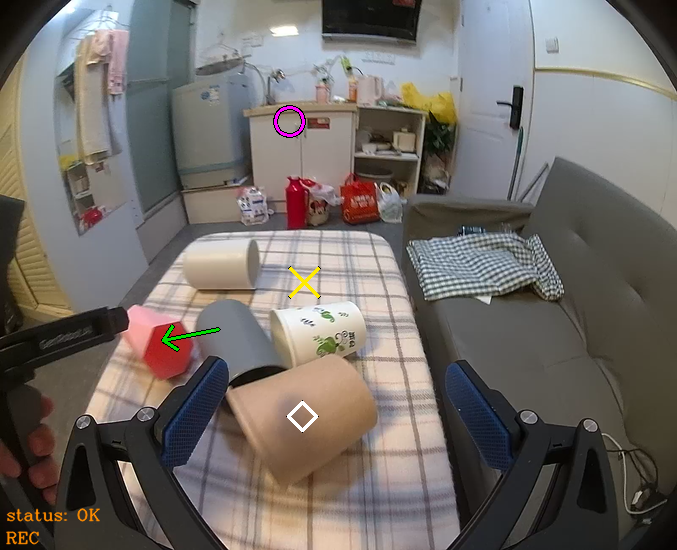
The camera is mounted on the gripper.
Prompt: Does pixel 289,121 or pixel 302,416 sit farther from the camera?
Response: Probably pixel 289,121.

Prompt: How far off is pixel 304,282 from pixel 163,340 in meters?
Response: Just about 0.215 m.

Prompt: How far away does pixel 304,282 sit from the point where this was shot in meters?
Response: Close to 0.378 m.

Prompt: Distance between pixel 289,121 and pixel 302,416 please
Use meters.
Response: Just about 1.785 m.

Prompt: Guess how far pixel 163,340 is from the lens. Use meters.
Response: It's about 0.214 m away.

